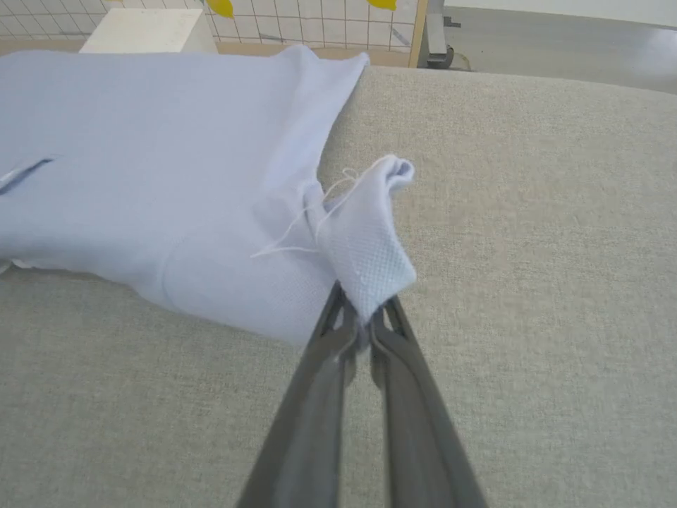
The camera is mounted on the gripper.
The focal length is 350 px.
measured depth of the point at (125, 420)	179 mm
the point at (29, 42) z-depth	866 mm
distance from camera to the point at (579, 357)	193 mm
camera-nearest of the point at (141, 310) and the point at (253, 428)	the point at (253, 428)
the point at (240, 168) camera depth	221 mm
